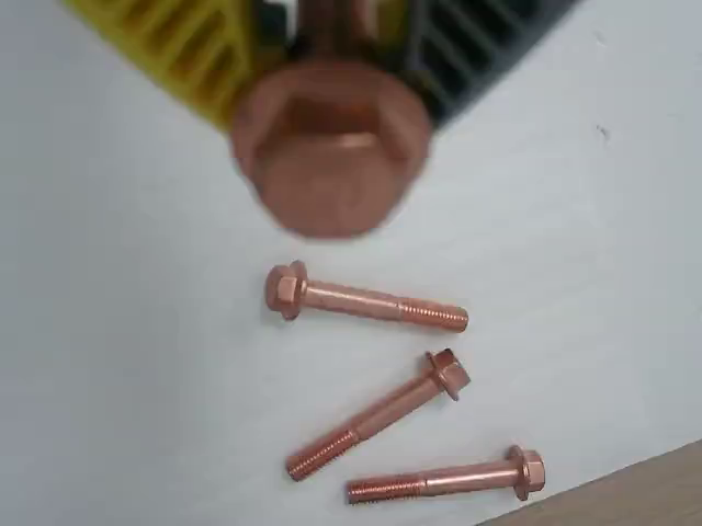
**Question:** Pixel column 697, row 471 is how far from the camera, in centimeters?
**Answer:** 23.5 centimeters

